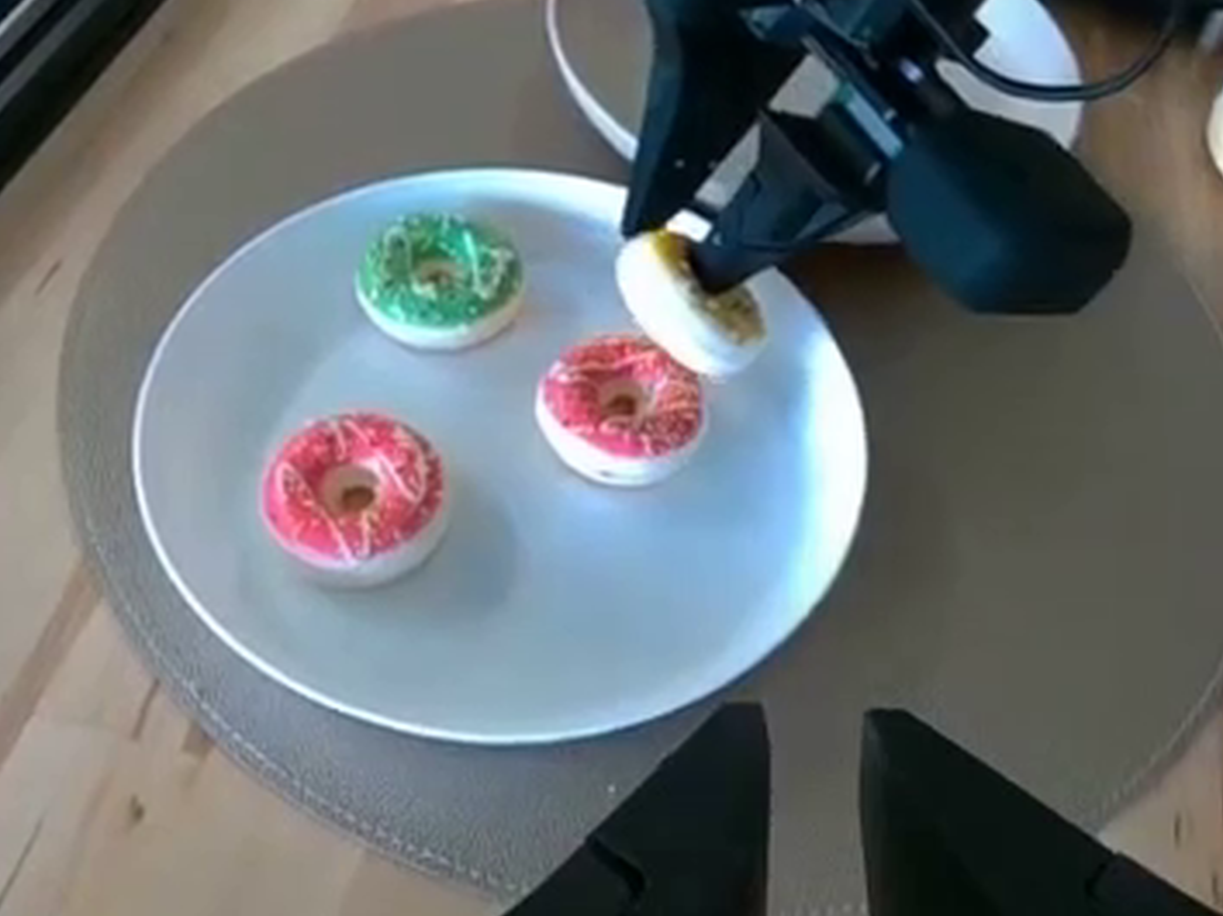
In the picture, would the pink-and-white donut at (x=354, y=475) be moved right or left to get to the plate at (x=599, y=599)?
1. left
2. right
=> 2
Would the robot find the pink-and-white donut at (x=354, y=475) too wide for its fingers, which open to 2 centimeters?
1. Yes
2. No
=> 1
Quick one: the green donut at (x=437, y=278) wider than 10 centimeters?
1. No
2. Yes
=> 1
